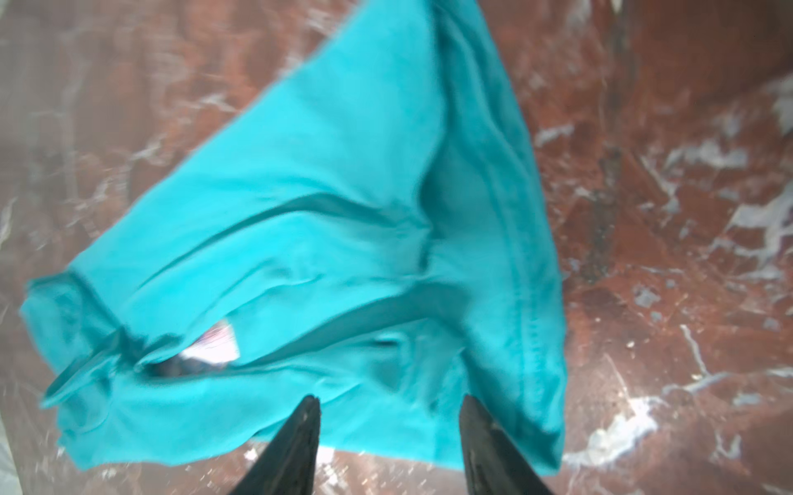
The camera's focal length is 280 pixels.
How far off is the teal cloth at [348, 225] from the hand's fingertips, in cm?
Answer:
8.5 cm
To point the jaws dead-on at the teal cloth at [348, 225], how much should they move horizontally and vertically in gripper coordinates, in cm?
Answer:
left by 2.0 cm, then up by 3.0 cm
